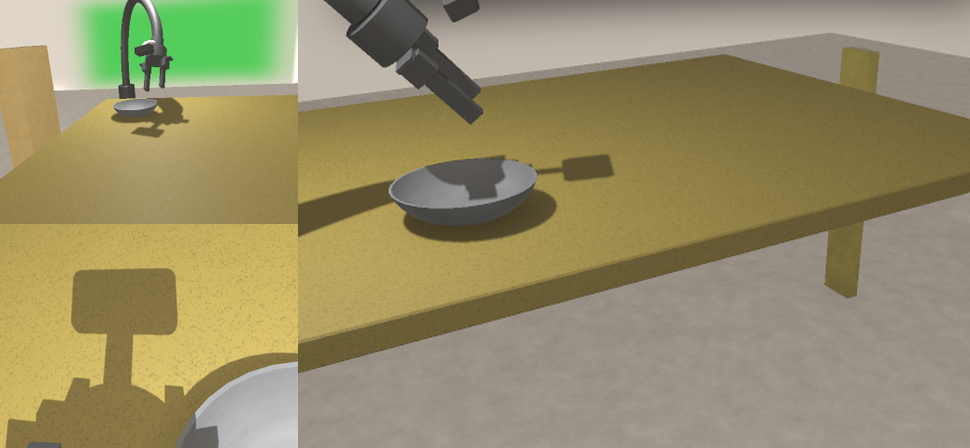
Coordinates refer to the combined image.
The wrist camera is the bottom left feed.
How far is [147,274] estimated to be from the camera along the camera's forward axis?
0.875 feet

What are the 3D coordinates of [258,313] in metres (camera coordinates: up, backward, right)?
(0.018, -0.235, 0.085)

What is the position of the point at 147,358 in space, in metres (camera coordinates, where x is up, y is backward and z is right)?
(-0.018, -0.234, -0.002)

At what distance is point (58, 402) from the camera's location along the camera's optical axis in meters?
0.23

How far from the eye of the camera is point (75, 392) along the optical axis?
0.23 m

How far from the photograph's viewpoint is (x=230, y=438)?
0.19 m

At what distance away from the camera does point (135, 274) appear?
269 millimetres

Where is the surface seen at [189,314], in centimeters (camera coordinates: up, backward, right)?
(1.8, -24.4, 3.3)

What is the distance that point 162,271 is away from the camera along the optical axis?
10.44 inches

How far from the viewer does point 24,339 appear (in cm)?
25.9

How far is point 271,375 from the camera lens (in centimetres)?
18.0

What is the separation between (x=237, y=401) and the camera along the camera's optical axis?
0.611 feet
